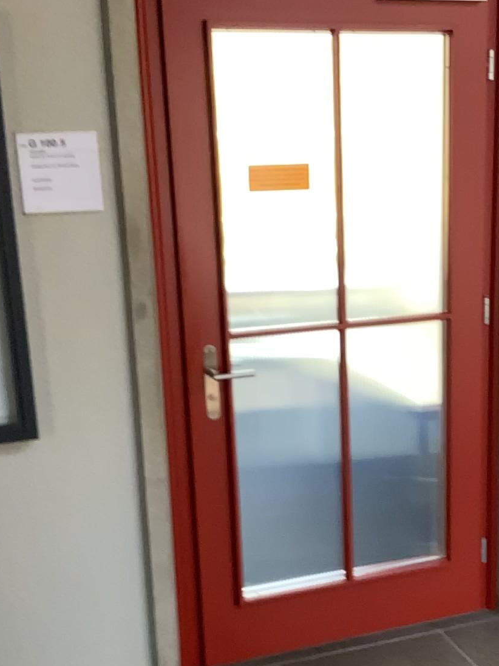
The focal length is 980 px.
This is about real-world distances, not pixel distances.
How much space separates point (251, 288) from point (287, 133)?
18.6 inches

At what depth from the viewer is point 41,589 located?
9.52ft

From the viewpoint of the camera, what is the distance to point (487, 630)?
10.8 ft

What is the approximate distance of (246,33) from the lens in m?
2.86

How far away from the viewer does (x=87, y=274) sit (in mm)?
2793

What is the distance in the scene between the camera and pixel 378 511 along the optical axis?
10.7 feet

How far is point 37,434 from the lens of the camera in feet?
9.24

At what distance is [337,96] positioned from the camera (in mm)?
2952

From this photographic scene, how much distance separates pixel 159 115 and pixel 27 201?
438mm

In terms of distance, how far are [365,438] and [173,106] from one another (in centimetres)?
121

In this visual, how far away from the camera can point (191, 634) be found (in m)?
3.11

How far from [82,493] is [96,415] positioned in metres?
0.24

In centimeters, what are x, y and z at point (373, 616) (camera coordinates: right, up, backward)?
(43, -98, -331)

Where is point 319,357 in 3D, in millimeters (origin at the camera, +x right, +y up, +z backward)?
(221, -75, -3087)

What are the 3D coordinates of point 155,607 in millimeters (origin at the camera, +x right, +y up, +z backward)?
(-292, -849, -3003)

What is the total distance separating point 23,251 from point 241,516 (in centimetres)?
107

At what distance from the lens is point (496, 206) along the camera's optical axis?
3.20 meters

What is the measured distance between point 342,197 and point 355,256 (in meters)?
0.19
